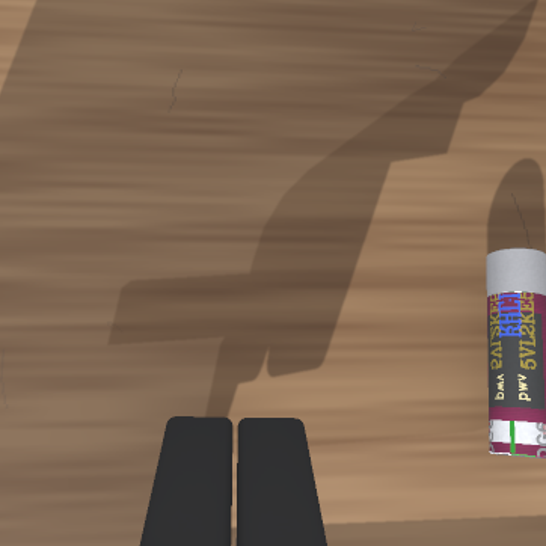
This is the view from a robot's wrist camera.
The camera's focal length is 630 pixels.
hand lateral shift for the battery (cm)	6.8 right
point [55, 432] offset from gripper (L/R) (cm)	4.2 left
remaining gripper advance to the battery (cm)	2.0
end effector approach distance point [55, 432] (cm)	1.2
